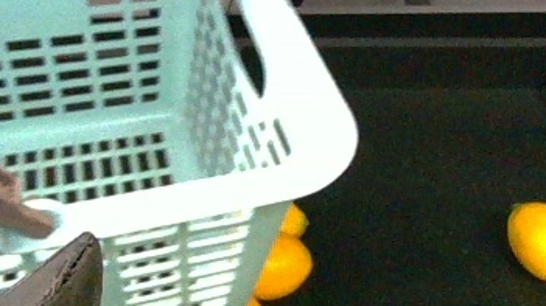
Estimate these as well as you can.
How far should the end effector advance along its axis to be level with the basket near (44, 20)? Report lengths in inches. 12.9
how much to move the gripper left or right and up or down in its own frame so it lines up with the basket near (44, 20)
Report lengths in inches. 7.5 to the left, 3.3 down
